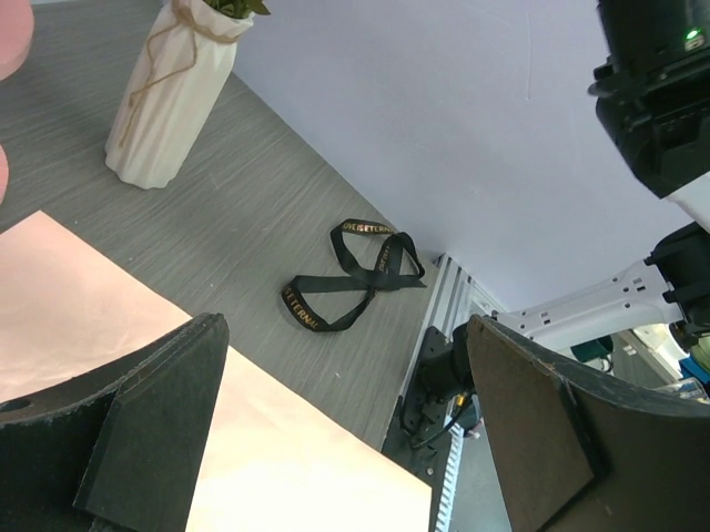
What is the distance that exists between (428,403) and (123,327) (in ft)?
1.346

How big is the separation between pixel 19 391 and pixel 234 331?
0.667 feet

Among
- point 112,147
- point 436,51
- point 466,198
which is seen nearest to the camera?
point 112,147

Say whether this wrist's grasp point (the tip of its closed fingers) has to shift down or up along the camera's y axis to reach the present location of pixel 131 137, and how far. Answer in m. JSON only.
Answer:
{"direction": "up", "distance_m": 0.158}

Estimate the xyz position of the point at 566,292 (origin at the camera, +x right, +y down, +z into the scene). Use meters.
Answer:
(0.414, 0.047, 0.854)

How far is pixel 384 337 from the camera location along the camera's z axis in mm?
652

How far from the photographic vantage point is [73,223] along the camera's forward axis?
17.50 inches

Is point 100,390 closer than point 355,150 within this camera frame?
Yes

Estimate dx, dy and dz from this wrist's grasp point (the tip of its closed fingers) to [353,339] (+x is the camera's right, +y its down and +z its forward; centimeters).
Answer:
(-0.1, 8.2, 46.0)

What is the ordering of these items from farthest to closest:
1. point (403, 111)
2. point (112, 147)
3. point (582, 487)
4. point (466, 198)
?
point (466, 198) > point (403, 111) > point (112, 147) > point (582, 487)

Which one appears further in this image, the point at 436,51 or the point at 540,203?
the point at 540,203

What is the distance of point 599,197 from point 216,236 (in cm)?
61.1

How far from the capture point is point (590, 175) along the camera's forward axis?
70.3 cm

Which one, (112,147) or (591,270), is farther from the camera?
(591,270)

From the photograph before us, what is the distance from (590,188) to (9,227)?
78.4 centimetres

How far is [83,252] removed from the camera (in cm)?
43.6

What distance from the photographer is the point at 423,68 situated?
0.685m

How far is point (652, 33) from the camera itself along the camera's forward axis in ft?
0.753

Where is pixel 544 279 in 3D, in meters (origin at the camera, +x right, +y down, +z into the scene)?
(0.370, 0.023, 0.854)

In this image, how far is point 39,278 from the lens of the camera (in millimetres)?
398

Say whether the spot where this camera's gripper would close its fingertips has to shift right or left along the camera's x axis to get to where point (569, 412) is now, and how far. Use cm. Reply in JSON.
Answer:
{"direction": "right", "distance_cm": 4.3}

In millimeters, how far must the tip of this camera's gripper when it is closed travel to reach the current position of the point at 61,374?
343

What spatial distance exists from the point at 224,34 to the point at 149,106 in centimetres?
11.2

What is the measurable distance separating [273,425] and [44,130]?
1.350ft

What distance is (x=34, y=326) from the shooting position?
1.236 ft

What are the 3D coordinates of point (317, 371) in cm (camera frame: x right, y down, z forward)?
(-4.8, 12.9, 54.4)

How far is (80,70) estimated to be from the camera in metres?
0.549
